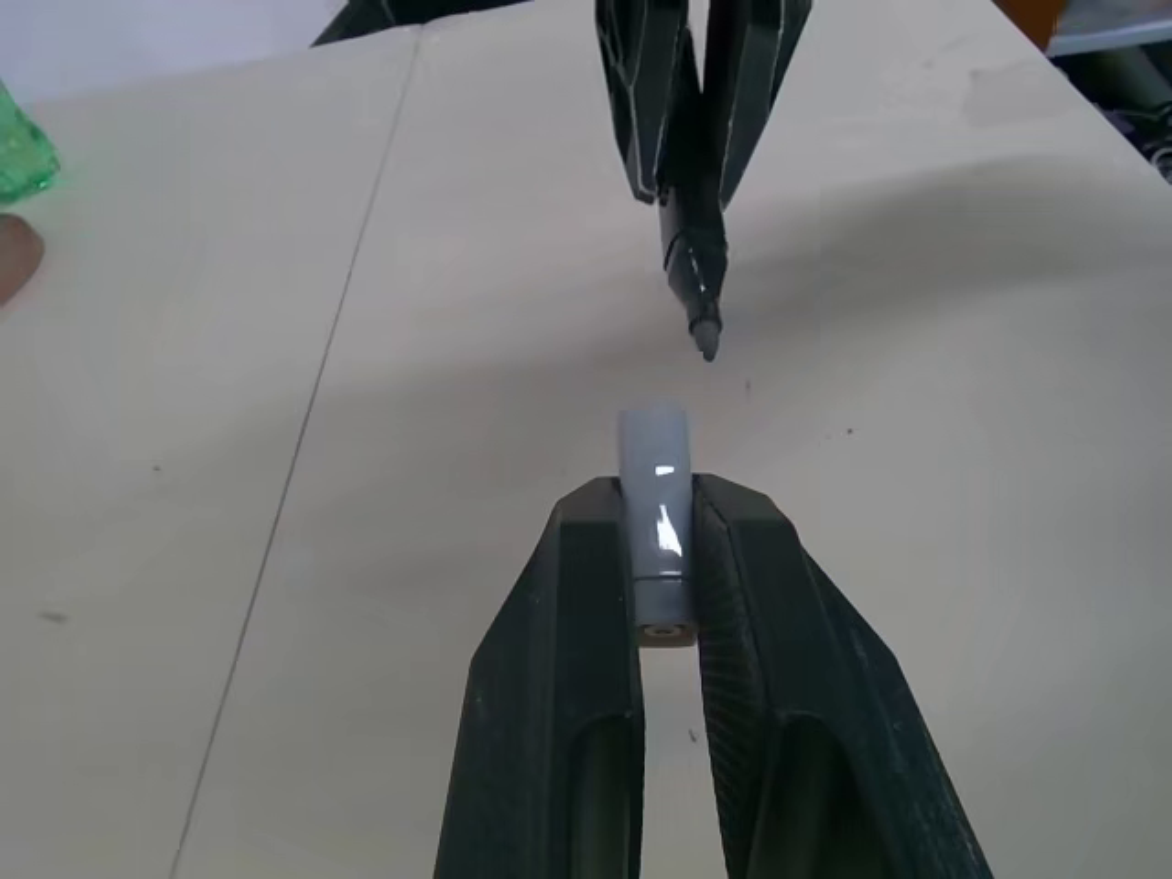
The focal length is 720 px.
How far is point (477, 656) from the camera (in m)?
0.067
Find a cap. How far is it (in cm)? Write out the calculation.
Position in the image: (654, 506)
Opposite edges: (651, 405), (665, 647)
Span in the image = sqrt((665 - 651)^2 + (647 - 405)^2) = 242 px
Real span ≈ 3.2 cm
Distance = focal length * real span / span in the image = 720 * 3.2 / 242 = 9.5 cm
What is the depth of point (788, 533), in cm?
7.7
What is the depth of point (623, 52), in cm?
12.1
